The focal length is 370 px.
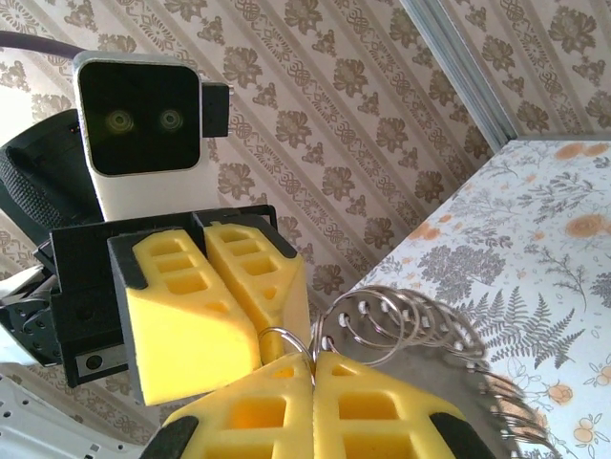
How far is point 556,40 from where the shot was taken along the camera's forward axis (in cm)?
53.5

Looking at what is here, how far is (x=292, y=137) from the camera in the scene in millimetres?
689

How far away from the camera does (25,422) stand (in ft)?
1.23

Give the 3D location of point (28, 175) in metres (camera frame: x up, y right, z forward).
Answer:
(0.028, -0.144, 0.189)

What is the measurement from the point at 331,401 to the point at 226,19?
0.69 m

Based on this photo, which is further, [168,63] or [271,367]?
[168,63]

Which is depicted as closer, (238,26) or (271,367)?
(271,367)

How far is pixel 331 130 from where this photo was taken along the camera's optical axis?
0.70 metres

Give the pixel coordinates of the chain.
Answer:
[430,326]

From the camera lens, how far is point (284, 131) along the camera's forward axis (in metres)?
0.68

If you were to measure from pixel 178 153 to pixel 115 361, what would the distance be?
91mm

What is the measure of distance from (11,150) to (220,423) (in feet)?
0.64

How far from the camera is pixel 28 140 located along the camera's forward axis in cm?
18.8

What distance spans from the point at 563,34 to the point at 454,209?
11.76 inches

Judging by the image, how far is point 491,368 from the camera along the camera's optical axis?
1.313 ft

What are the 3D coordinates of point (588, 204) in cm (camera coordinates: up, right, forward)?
(3.2, 36.2, 47.5)

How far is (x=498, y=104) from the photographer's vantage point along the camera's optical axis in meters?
0.73

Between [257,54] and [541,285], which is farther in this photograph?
[257,54]
